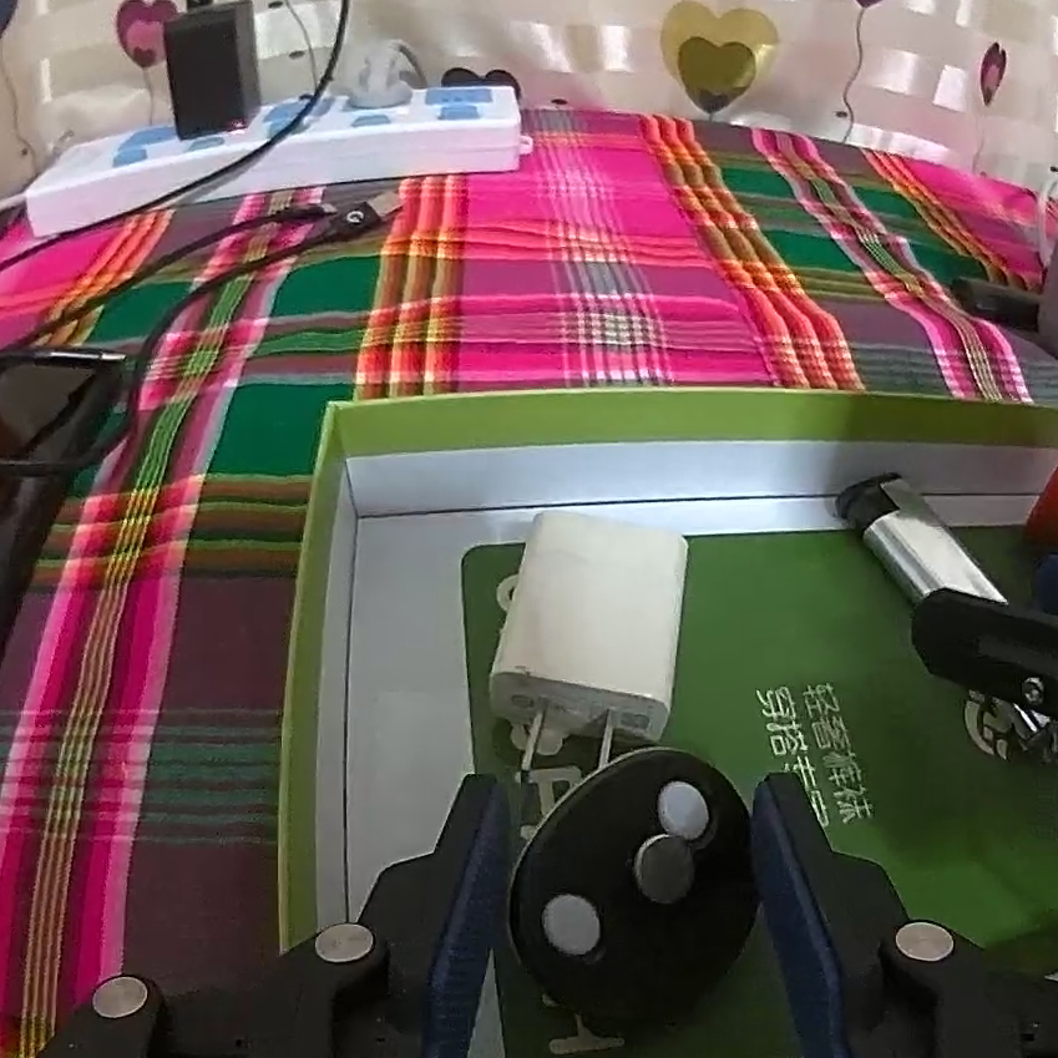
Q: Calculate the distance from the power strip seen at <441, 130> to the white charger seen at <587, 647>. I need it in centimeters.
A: Best guess: 28.0 cm.
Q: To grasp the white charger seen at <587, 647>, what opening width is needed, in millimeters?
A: 31 mm, roughly.
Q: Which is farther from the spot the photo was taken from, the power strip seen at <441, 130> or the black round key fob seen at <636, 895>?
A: It would be the power strip.
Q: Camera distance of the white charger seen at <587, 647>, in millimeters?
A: Its depth is about 136 mm.
